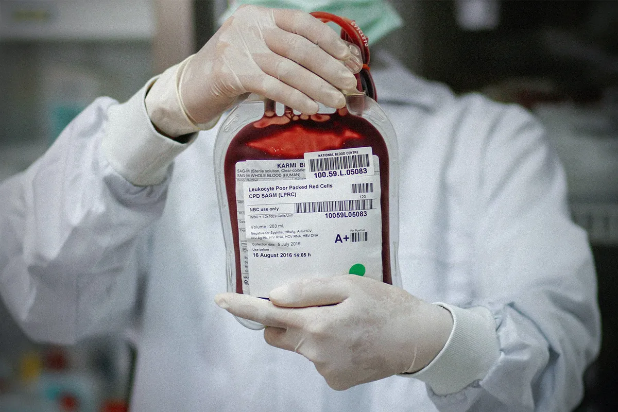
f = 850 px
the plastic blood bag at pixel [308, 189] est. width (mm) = 134
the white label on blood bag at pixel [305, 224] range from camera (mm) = 572
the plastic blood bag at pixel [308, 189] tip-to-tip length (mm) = 214
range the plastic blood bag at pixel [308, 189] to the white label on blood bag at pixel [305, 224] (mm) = 23
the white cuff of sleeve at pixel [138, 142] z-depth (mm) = 649
